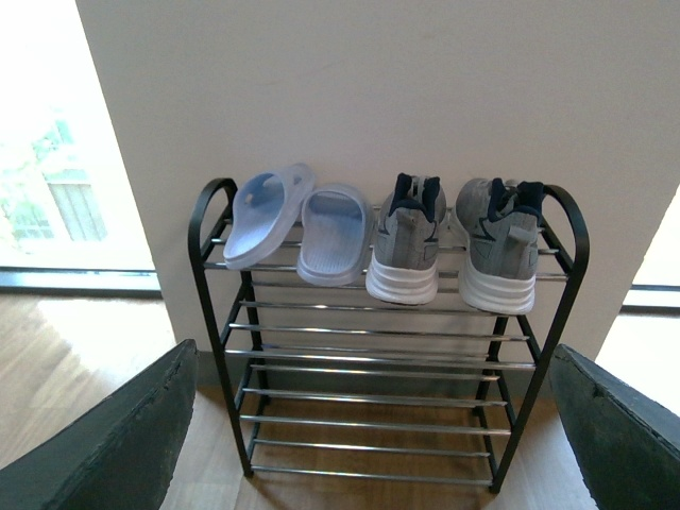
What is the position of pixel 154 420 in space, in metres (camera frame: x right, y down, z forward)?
(-0.035, 0.030, 0.079)

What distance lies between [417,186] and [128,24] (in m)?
0.42

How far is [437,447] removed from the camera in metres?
0.82

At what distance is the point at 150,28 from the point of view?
1.751 ft

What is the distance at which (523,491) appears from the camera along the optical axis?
2.534ft

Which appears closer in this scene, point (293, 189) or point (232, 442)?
point (293, 189)

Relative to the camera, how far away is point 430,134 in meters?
0.58

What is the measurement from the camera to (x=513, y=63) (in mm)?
528

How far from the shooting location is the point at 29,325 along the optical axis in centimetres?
103.7

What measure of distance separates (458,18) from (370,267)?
0.32 meters

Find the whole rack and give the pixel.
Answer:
(372, 361)

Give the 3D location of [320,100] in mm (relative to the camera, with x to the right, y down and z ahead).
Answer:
(-27, -214, 566)

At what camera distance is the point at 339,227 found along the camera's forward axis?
547 mm

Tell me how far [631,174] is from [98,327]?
44.71 inches

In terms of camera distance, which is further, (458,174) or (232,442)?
(232,442)

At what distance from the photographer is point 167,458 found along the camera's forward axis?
0.08 meters

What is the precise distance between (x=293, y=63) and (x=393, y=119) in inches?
5.90

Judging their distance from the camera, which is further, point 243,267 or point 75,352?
point 75,352
